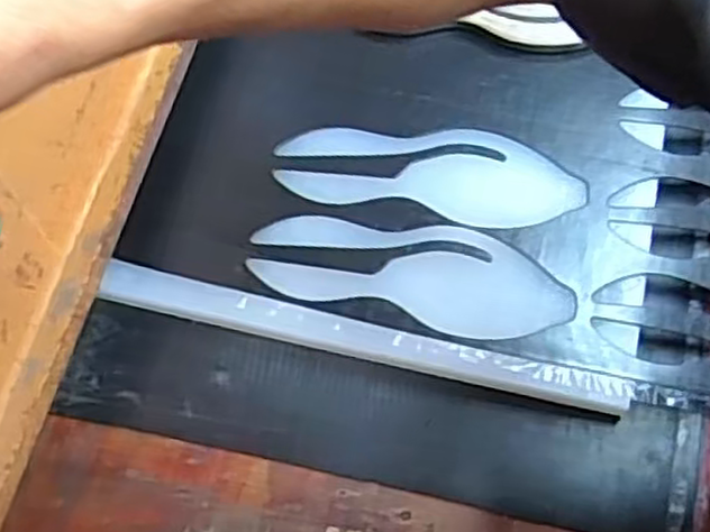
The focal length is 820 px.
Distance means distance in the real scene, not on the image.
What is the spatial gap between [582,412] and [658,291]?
141 mm

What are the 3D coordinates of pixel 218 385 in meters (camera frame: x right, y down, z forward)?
(-0.117, 0.102, 0.708)

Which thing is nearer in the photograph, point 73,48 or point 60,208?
point 73,48

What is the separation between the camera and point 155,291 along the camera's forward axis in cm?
71.9

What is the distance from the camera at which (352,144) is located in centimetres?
75.9

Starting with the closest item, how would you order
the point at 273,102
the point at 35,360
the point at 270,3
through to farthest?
the point at 270,3, the point at 35,360, the point at 273,102

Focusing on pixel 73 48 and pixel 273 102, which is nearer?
pixel 73 48

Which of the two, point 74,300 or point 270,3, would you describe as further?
point 74,300

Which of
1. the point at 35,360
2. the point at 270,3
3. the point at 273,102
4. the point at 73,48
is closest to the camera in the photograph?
the point at 73,48

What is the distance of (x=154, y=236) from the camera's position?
28.45 inches

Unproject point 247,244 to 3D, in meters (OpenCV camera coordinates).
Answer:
(-0.094, -0.019, 0.727)

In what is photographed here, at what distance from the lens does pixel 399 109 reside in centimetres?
76.5

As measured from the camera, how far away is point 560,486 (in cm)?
66.6

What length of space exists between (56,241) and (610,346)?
1.471 feet

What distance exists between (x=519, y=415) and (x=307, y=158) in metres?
0.299

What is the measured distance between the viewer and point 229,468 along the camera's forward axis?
685 mm

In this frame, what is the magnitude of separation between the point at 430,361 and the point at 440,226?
0.404 ft

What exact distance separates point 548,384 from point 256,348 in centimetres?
25.2

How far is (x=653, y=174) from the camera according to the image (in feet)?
2.401

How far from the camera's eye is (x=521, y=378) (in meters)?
0.674

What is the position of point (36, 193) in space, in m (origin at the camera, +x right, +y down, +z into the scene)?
(-0.230, -0.052, 0.605)

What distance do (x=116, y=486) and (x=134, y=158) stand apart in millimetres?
270

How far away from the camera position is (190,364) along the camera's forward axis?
0.718 metres
